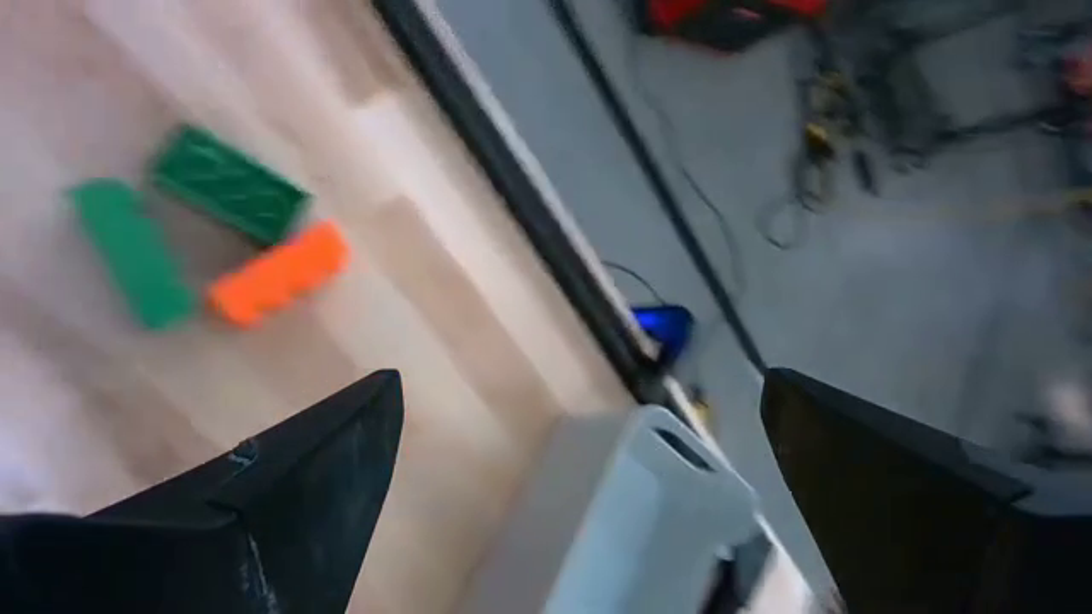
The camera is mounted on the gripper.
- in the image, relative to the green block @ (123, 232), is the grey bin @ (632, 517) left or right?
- Right
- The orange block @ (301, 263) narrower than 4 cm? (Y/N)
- Y
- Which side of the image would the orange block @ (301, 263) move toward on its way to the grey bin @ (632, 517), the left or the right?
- Right
